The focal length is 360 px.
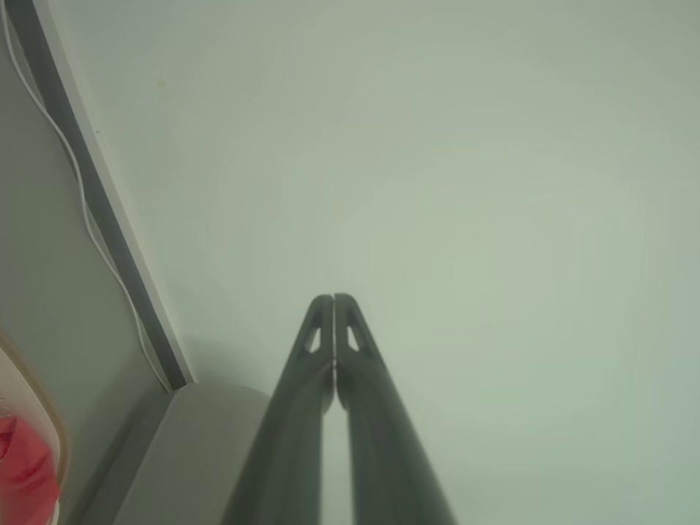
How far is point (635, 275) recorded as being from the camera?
0.69 m

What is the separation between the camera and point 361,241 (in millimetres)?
692

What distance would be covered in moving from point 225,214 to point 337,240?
0.22 metres

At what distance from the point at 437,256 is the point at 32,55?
76.5cm

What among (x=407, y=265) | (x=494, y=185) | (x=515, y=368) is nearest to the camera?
(x=494, y=185)

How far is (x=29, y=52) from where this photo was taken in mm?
531

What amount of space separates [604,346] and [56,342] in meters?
1.07

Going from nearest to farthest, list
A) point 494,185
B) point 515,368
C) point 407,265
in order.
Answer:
point 494,185 → point 407,265 → point 515,368

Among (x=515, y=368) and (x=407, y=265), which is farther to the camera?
(x=515, y=368)

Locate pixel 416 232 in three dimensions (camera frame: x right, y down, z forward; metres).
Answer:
(0.127, -0.057, 0.677)

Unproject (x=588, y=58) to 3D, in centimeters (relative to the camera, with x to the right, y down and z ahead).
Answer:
(35.2, -30.0, 52.6)

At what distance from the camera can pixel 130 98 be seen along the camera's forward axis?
57.8 centimetres

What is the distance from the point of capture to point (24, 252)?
20.27 inches

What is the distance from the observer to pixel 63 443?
38.8cm

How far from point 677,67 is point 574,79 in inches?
5.93

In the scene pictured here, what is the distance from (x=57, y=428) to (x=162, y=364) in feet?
1.63

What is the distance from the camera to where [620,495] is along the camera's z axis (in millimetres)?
1032

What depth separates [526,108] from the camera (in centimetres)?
56.4

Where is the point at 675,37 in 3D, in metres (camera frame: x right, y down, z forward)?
(0.470, -0.326, 0.503)

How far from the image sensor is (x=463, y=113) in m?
0.57

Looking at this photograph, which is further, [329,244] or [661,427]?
[661,427]

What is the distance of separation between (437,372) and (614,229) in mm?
468

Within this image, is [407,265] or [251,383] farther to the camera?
[251,383]
